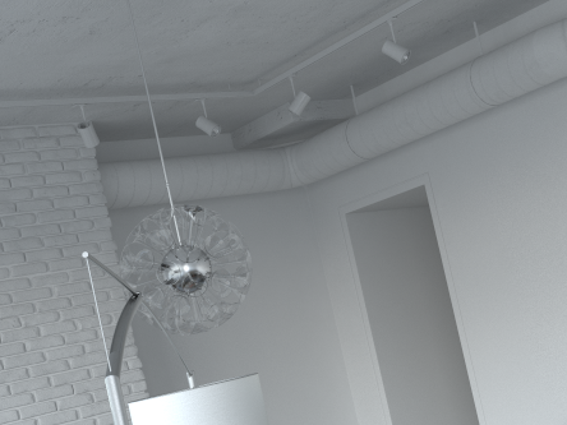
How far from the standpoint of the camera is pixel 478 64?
670 cm

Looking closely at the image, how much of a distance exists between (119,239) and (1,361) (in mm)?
1501

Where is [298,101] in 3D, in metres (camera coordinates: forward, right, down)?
(6.89, 0.09, -0.67)

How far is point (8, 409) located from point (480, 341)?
303 centimetres

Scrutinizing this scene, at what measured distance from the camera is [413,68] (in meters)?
7.78

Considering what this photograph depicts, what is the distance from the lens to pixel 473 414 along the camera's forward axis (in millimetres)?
8848

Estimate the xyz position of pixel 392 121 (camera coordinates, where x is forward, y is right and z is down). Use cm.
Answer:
(735, 71, -59)

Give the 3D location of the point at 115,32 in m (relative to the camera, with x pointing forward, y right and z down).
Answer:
(5.70, -0.81, -0.88)

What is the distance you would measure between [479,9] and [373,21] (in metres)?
0.68

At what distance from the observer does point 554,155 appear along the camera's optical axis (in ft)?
22.4

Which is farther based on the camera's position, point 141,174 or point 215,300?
point 141,174

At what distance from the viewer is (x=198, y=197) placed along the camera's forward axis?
7.96 m

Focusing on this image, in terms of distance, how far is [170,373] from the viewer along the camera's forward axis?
7.95 m

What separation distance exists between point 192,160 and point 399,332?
2.10 m

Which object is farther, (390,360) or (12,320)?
(390,360)

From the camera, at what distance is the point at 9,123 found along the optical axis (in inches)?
277

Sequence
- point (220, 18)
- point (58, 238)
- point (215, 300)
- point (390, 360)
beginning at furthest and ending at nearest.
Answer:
point (390, 360)
point (58, 238)
point (220, 18)
point (215, 300)

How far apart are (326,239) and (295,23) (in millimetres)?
2921

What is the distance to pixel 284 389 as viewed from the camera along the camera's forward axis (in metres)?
8.42

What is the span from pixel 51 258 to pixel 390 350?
2775mm

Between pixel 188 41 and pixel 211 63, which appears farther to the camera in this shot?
pixel 211 63

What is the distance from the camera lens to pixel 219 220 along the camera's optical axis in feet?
16.3

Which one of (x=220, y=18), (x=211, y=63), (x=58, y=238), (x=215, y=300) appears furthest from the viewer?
(x=58, y=238)
